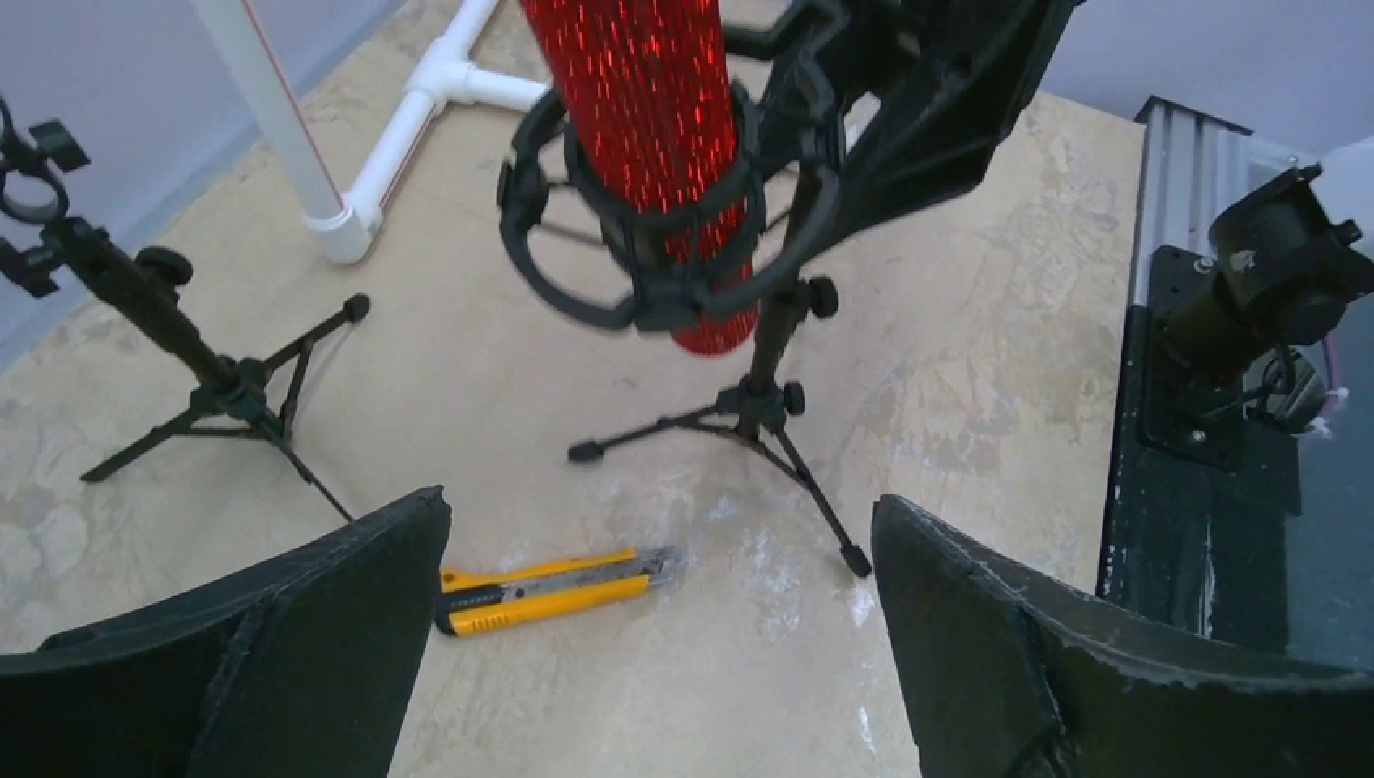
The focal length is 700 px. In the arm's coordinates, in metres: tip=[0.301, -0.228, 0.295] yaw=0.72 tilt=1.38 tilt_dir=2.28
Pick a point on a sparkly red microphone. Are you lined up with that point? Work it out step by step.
Sparkly red microphone: pixel (632, 49)
Going straight down, the gripper lands at: (655, 696)
Gap right in the image ≈ -0.007 m
Gap up in the image ≈ 0.069 m
Image right, in the arm's axes = (cos(yaw), sin(yaw)) = (cos(0.72), sin(0.72)) = (0.752, 0.659)
Image up, in the arm's axes = (-sin(yaw), cos(yaw)) = (-0.659, 0.752)
Move = gap right * image right + gap up * image up = -0.007 * (0.752, 0.659) + 0.069 * (-0.659, 0.752) = (-0.051, 0.047) m
Goal = tip + move = (0.301, -0.228) + (-0.051, 0.047) = (0.250, -0.181) m
Length of the move = sqrt((-0.051)^2 + 0.047^2) = 0.069 m
Lined up (within 0.02 m)? 0.069 >= 0.02, so no
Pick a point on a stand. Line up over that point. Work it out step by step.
Stand: pixel (755, 404)
Going straight down, the gripper lands at: (655, 696)
Gap right in the image ≈ 0.052 m
Gap up in the image ≈ 0.142 m
Image right, in the arm's axes = (cos(yaw), sin(yaw)) = (cos(0.72), sin(0.72)) = (0.752, 0.659)
Image up, in the arm's axes = (-sin(yaw), cos(yaw)) = (-0.659, 0.752)
Move = gap right * image right + gap up * image up = 0.052 * (0.752, 0.659) + 0.142 * (-0.659, 0.752) = (-0.054, 0.141) m
Goal = tip + move = (0.301, -0.228) + (-0.054, 0.141) = (0.247, -0.087) m
Length of the move = sqrt((-0.054)^2 + 0.141^2) = 0.151 m
Lined up already (within 0.02 m)? 0.151 >= 0.02, so no
